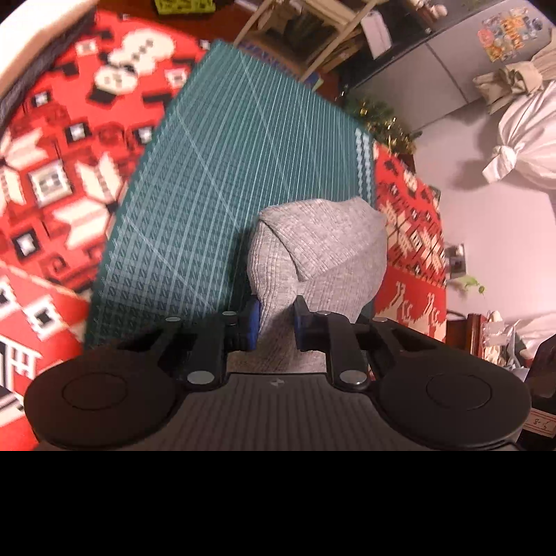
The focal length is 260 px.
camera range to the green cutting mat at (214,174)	229 mm
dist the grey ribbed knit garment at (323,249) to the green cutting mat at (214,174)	125 mm
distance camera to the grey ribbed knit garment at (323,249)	170 mm
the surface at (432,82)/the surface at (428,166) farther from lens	the surface at (428,166)
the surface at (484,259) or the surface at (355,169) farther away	the surface at (484,259)
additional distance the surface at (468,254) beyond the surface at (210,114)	781 mm
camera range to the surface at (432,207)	489 mm
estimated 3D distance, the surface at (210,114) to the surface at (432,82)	1450 mm
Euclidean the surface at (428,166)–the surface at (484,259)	695 mm
